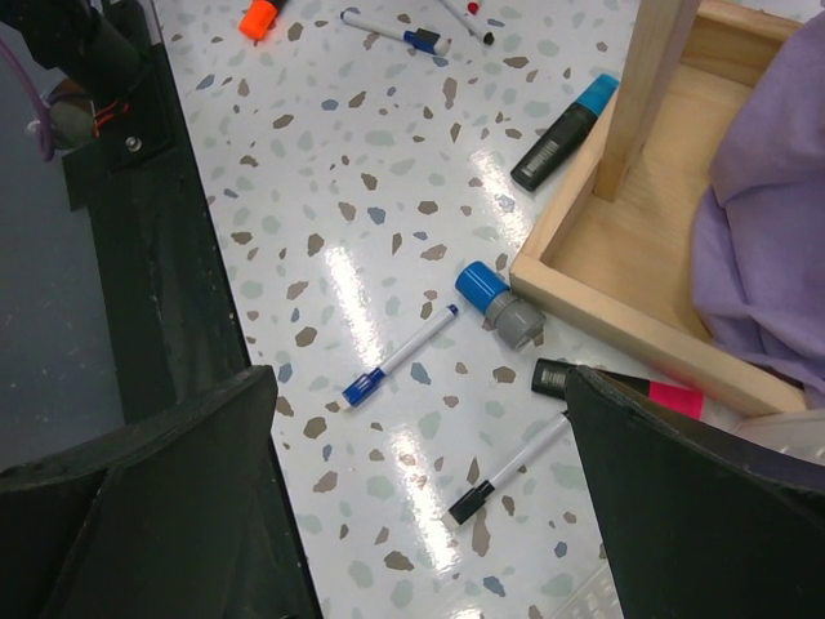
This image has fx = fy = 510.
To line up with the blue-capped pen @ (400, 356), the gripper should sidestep left.
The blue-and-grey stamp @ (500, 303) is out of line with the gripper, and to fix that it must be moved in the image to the left.
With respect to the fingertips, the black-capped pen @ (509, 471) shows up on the right side of the frame.
